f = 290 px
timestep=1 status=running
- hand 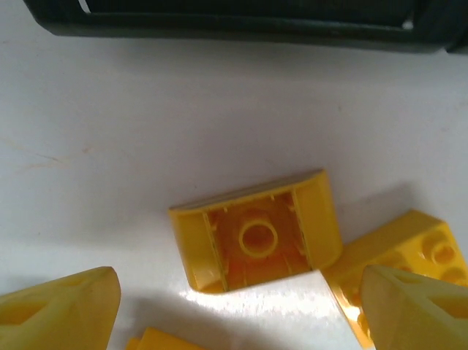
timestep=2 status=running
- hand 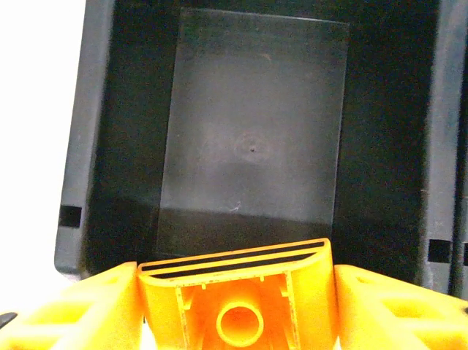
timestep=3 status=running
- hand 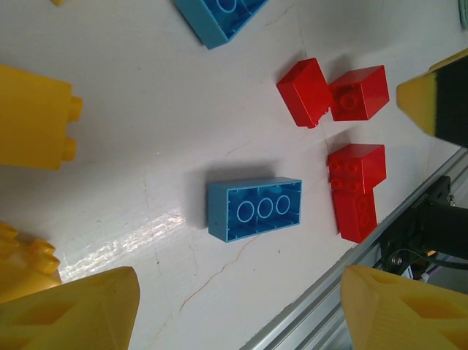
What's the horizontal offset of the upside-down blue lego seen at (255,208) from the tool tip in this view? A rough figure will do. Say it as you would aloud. One centimetre right
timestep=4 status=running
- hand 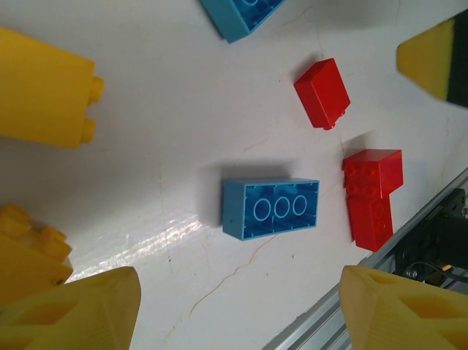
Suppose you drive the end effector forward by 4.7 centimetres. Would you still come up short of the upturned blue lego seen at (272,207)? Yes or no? Yes
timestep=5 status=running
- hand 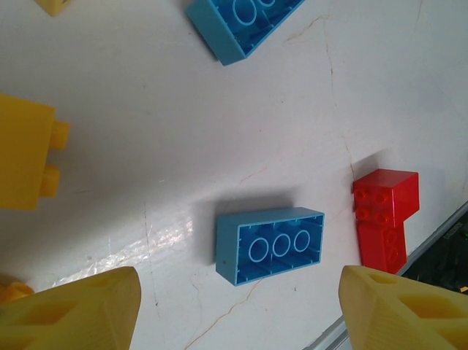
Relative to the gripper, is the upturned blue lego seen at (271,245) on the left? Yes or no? No
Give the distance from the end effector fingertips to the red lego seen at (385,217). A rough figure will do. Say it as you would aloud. Sixteen centimetres
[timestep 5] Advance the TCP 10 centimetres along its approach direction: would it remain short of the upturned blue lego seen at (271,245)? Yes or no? No
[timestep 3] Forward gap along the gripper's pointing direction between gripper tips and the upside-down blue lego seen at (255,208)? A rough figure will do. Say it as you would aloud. Eight centimetres
